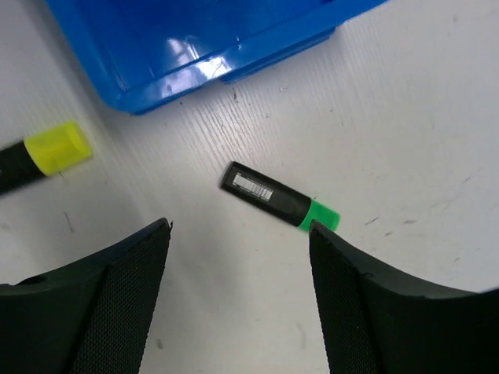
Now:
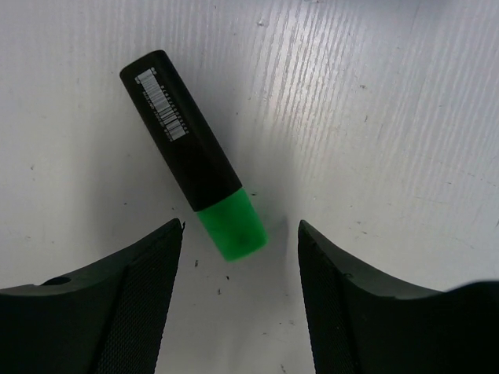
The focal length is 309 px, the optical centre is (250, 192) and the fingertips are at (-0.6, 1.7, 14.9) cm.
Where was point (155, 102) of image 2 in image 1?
[249, 188]
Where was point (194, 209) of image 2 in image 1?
[296, 226]
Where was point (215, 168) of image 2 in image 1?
[296, 199]
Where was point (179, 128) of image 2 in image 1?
[268, 192]
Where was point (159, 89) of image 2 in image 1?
[247, 180]
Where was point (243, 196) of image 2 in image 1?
[315, 203]
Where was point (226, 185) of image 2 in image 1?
[305, 203]
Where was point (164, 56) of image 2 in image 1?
[238, 164]
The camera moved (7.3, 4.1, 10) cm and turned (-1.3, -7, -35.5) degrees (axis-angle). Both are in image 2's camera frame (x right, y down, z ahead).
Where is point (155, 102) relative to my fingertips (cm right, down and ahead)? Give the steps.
Same point in image 1: (249, 188)
Lens distortion: small
Corrected for the turn = (249, 188) rotated by (1.3, 7, 35.5) degrees = (289, 193)
Disparity in x = 289 - 155 = 134 px
Pixels from centre = 289 - 250 = 39 px
Depth = (focal length × move right - pixels from centre × move ahead) / disparity = (309 × 7.3 - 39 × 10) / 134 = (2255.7 - 390) / 134 = 1865.7 / 134 = 13.9 cm
Right of the camera = (x - centre x) × depth / focal length = (155 - 250) × 13.9 / 309 = -4.3 cm
Down from the camera = (y - centre y) × depth / focal length = (102 - 192) × 13.9 / 309 = -4.0 cm
From the fingertips = (right, down, depth) - fingertips = (-4.3, -4.0, 13.9) - (-0.6, 1.7, 14.9) = (-3.7, -5.7, -1.0) cm
Between the fingers? no
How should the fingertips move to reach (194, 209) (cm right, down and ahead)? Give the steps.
Same point in image 1: (296, 226)
Lens distortion: small
Corrected for the turn = (296, 226) rotated by (1.3, 7, 35.5) degrees = (306, 252)
Disparity in x = 306 - 194 = 112 px
Pixels from centre = 306 - 250 = 56 px
Depth = (focal length × move right - pixels from centre × move ahead) / disparity = (309 × 7.3 - 56 × 10) / 112 = (2255.7 - 560) / 112 = 1695.7 / 112 = 15.1 cm
Right of the camera = (x - centre x) × depth / focal length = (194 - 250) × 15.1 / 309 = -2.7 cm
Down from the camera = (y - centre y) × depth / focal length = (209 - 192) × 15.1 / 309 = 0.8 cm
From the fingertips = (right, down, depth) - fingertips = (-2.7, 0.8, 15.1) - (-0.6, 1.7, 14.9) = (-2.1, -0.9, 0.2) cm
Between the fingers? maybe
